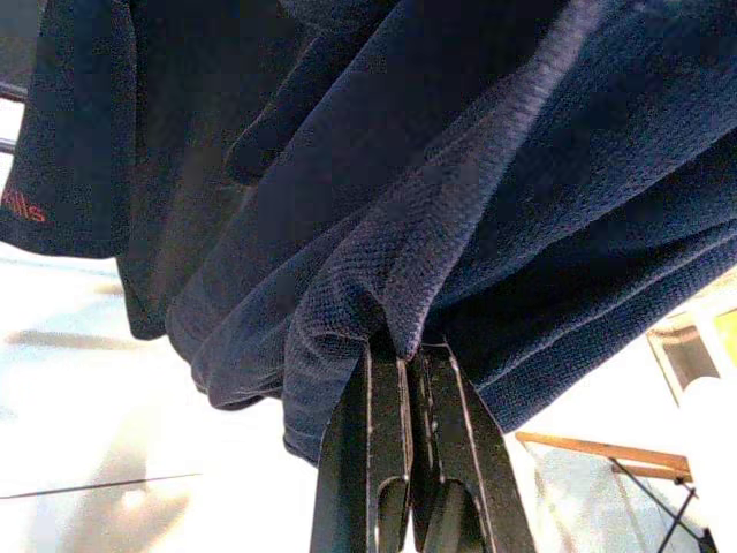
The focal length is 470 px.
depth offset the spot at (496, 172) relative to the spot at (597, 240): -2.5 cm
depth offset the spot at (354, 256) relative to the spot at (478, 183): 2.3 cm
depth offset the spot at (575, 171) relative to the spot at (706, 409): -72.1 cm
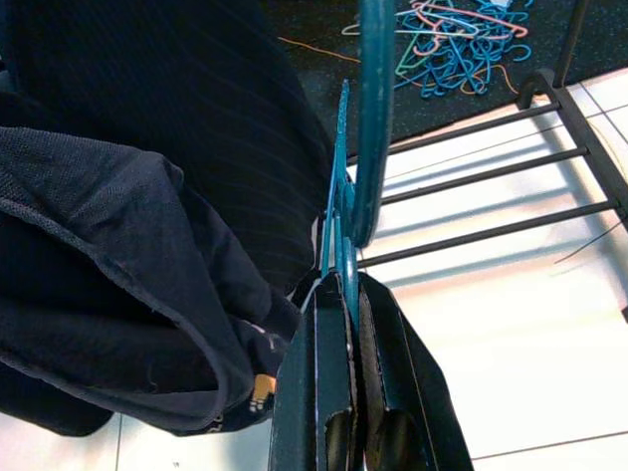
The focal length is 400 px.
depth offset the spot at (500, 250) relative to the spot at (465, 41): -22.9 cm
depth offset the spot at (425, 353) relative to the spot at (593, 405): -56.9 cm
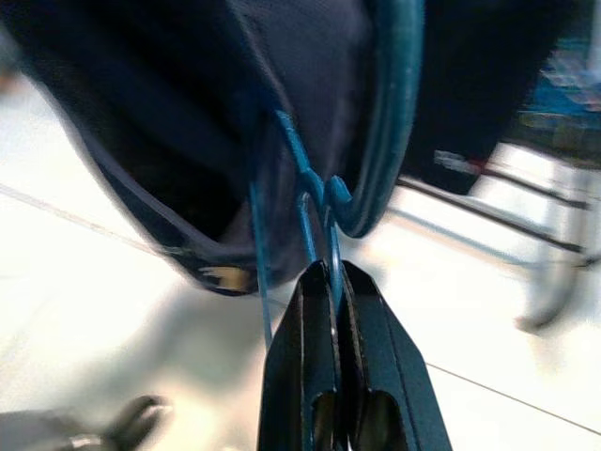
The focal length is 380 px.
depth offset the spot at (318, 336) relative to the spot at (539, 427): -69.9 cm
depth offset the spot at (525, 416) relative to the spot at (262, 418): 71.3 cm
